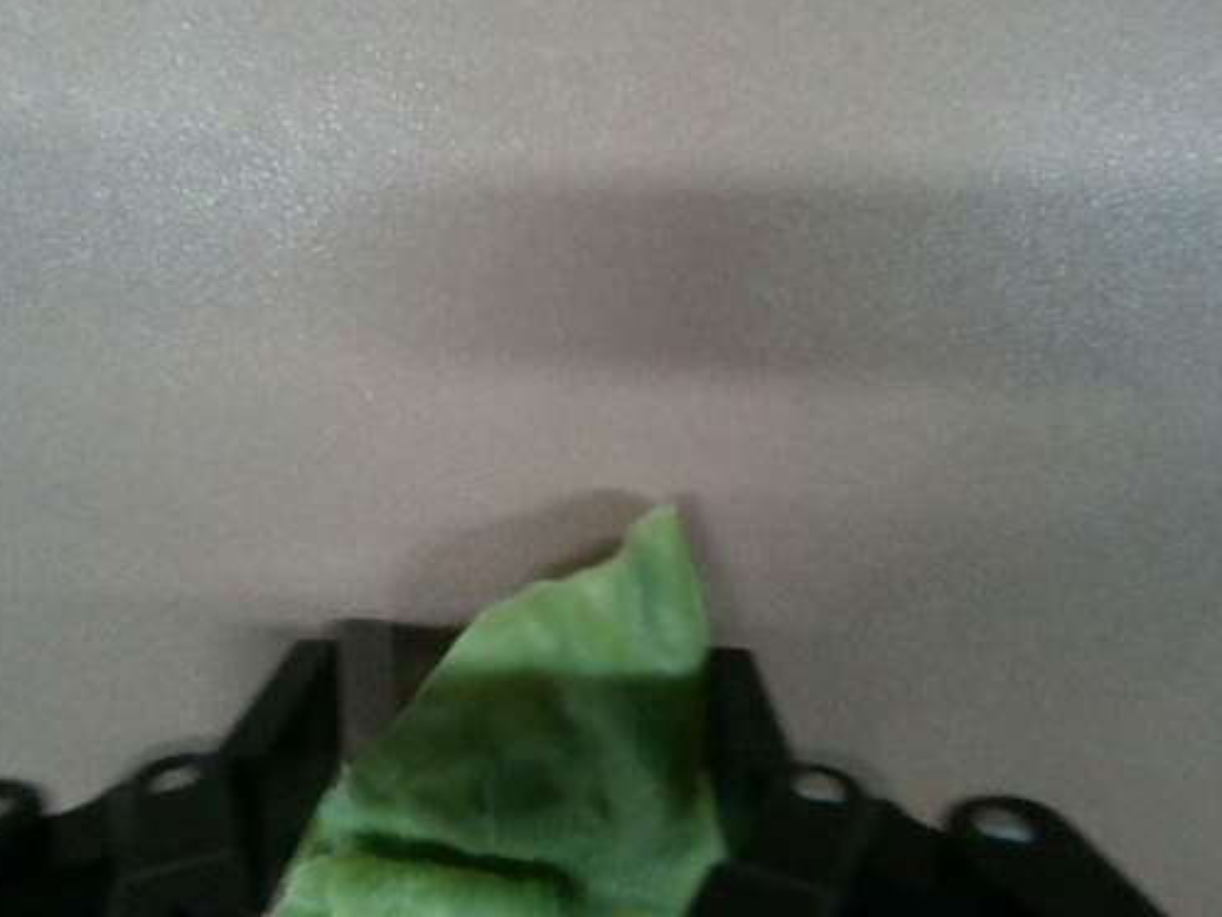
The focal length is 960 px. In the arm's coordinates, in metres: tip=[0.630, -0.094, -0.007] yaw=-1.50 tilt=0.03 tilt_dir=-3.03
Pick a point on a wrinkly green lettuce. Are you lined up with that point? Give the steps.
Wrinkly green lettuce: at (537, 800)
Where the gripper would land: (520, 717)
Gap right in the picture: about 0.004 m
Gap up in the picture: about -0.003 m
Picture right, in the arm's axes = (cos(yaw), sin(yaw)) = (cos(-1.50), sin(-1.50)) = (0.071, -0.997)
Picture up, in the arm's axes = (-sin(yaw), cos(yaw)) = (0.997, 0.071)
Move = gap right * picture right + gap up * picture up = 0.004 * (0.071, -0.997) + (-0.003) * (0.997, 0.071) = (-0.003, -0.004) m
Goal = tip + move = (0.630, -0.094) + (-0.003, -0.004) = (0.627, -0.098) m
Distance to move = sqrt((-0.003)^2 + (-0.004)^2) = 0.005 m
Lined up (within 0.02 m)? 0.005 < 0.02, so yes
